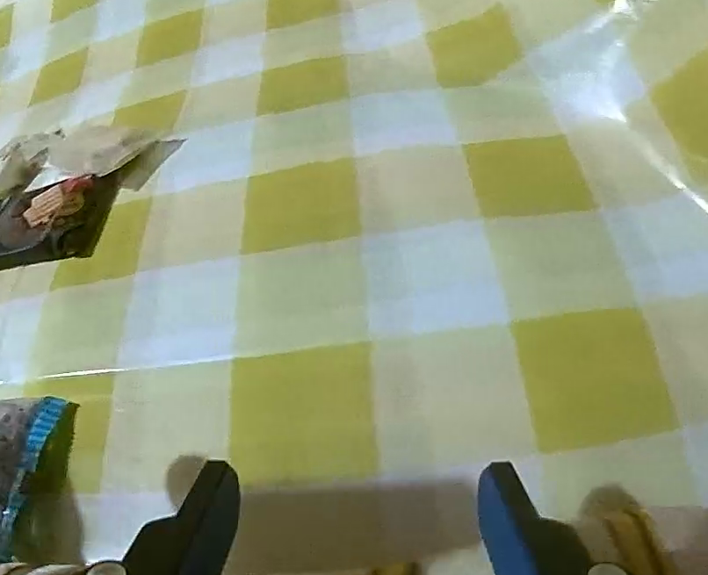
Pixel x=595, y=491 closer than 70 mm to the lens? No
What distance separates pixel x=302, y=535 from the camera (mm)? 170
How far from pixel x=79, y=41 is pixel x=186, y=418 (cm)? 39.9
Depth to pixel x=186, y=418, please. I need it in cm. 20.3
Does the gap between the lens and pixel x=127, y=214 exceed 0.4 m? No
